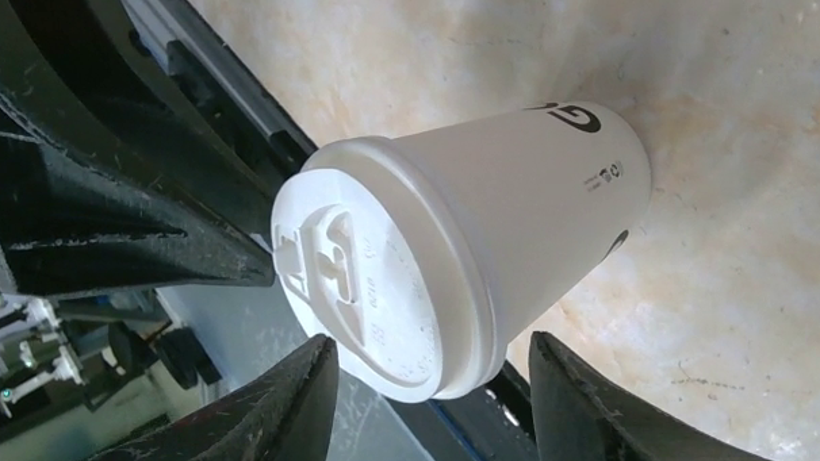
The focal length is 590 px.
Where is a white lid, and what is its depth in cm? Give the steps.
Pixel: (402, 321)
Edge pixels: (299, 173), (456, 395)
Size in pixels = √((456 - 299)² + (395 - 173)²) = 272 px
True size ≈ 7.9 cm
Depth = focal length × true size / size in pixels = 590 × 7.9 / 272 = 17.1 cm
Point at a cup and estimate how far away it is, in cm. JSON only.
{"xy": [445, 225], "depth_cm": 14.9}
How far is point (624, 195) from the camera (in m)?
0.208
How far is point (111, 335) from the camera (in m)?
3.362
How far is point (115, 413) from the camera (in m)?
4.020
